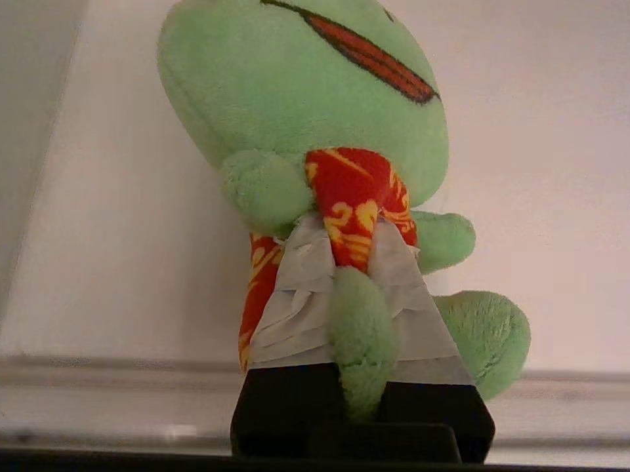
Operator: I'm trying to figure out how much farther back the surface at <614, 375> is than the green frog at <301, 111>. Any idea in m? Tell me briefly.
Robot: Roughly 0.058 metres.
Operator: What's the camera-distance offset of the surface at <115, 58> beyond the surface at <289, 68> in m? Answer in a sentence.
Robot: I'd say 0.054 metres.
Operator: So how far is the green frog at <301, 111> from the surface at <614, 375> in m? Tell me briefly.
Robot: Around 0.182 metres, point to point.
Operator: Depth of the surface at <186, 259> from the viewer in m? Tell me briefly.
Robot: Depth: 0.168 metres.
Operator: Need depth of the surface at <547, 389> from the camera. Measure in m. Tell me briefly.
Robot: Approximately 0.184 metres.
Operator: 0.32 metres — is the surface at <223, 301> closer than that to the camera?
Robot: Yes
